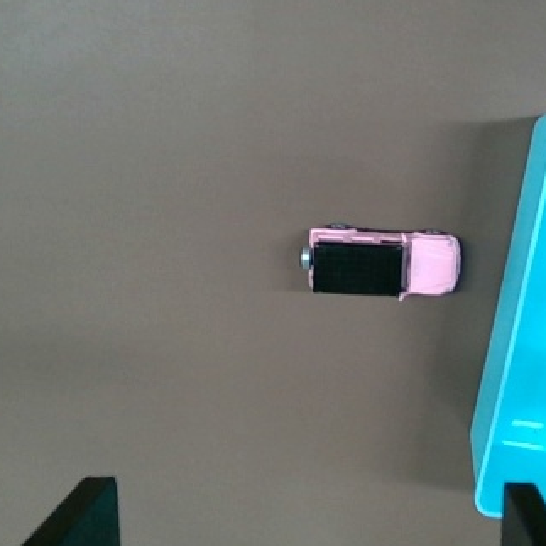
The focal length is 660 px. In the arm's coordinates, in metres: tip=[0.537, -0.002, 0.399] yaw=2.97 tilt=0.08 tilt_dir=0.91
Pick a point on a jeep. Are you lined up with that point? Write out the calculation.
Jeep: pixel (379, 264)
Where the gripper would land: (358, 248)
Offset right in the image ~ 0.017 m
Offset up in the image ~ -0.013 m
Image right, in the arm's axes = (cos(yaw), sin(yaw)) = (cos(2.97), sin(2.97)) = (-0.985, 0.171)
Image up, in the arm's axes = (-sin(yaw), cos(yaw)) = (-0.171, -0.985)
Move = offset right * image right + offset up * image up = 0.017 * (-0.985, 0.171) + (-0.013) * (-0.171, -0.985) = (-0.015, 0.016) m
New position = tip + move = (0.537, -0.002) + (-0.015, 0.016) = (0.522, 0.014) m
Length of the move = sqrt((-0.015)**2 + 0.016**2) = 0.022 m
Lined up (within 0.02 m)? 0.022 >= 0.02, so no
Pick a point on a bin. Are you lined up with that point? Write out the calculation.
Bin: pixel (506, 338)
Where the gripper would land: (358, 248)
Offset right in the image ~ 0.108 m
Offset up in the image ~ -0.058 m
Image right, in the arm's axes = (cos(yaw), sin(yaw)) = (cos(2.97), sin(2.97)) = (-0.985, 0.171)
Image up, in the arm's axes = (-sin(yaw), cos(yaw)) = (-0.171, -0.985)
Move = offset right * image right + offset up * image up = 0.108 * (-0.985, 0.171) + (-0.058) * (-0.171, -0.985) = (-0.096, 0.076) m
New position = tip + move = (0.537, -0.002) + (-0.096, 0.076) = (0.441, 0.074) m
Length of the move = sqrt((-0.096)**2 + 0.076**2) = 0.122 m
Lined up (within 0.02 m)? 0.122 >= 0.02, so no
